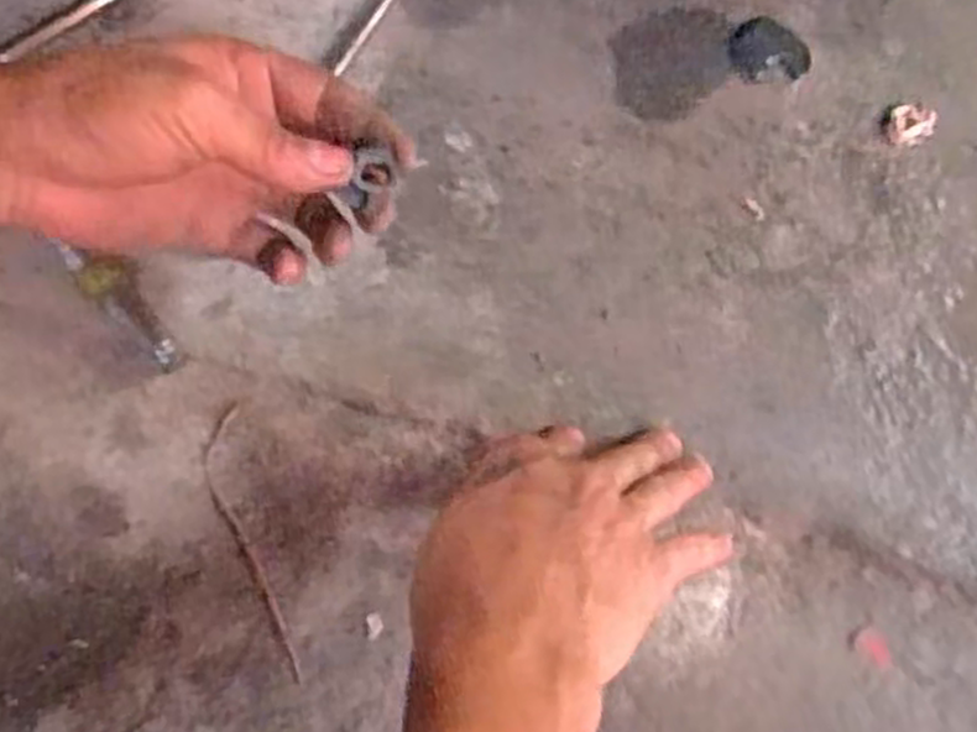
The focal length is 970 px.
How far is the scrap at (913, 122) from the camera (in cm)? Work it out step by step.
Edges: (882, 125), (936, 125)
Real size: about 2.7 cm
Apparent size = 936 - 882 = 54 px
Distance = focal length * real size / apparent size = 970 * 2.7 / 54 = 48.5 cm
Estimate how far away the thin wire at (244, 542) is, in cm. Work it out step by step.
Edges: (230, 405), (297, 683)
Real size: about 13.2 cm
Apparent size = sqrt((297 - 230)^2 + (683 - 405)^2) = 286 px
Distance = focal length * real size / apparent size = 970 * 13.2 / 286 = 44.8 cm
